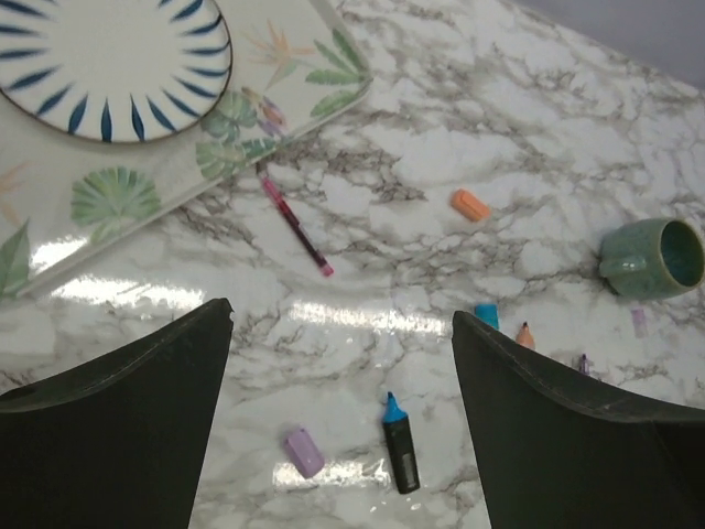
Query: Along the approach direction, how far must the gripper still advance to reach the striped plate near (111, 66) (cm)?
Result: Close to 29.8 cm.
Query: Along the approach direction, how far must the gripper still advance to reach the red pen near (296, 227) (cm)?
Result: Close to 22.6 cm.
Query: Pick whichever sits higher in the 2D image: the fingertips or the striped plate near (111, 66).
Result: The striped plate near (111, 66) is higher in the 2D image.
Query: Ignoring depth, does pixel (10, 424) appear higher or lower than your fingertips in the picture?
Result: Pixel (10, 424) is lower in the picture.
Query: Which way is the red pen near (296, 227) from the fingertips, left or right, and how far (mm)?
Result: 52 mm to the left.
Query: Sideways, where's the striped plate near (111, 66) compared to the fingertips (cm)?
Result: Estimate: 20.9 cm to the left.
